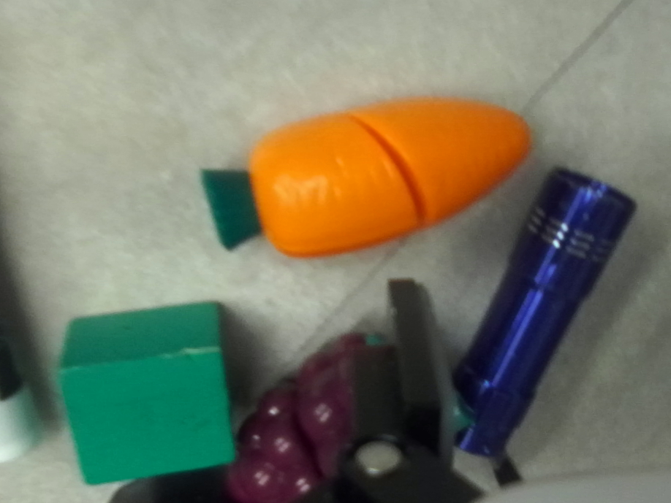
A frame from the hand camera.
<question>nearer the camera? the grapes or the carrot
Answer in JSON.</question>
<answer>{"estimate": "carrot"}</answer>
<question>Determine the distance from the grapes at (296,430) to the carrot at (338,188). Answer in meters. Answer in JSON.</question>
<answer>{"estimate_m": 0.069}</answer>
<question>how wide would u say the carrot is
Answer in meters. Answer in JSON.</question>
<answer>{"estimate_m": 0.031}</answer>
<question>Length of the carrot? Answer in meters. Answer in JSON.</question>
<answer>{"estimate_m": 0.077}</answer>
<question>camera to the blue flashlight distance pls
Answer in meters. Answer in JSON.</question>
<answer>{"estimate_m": 0.211}</answer>
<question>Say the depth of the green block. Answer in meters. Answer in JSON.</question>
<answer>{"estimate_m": 0.196}</answer>
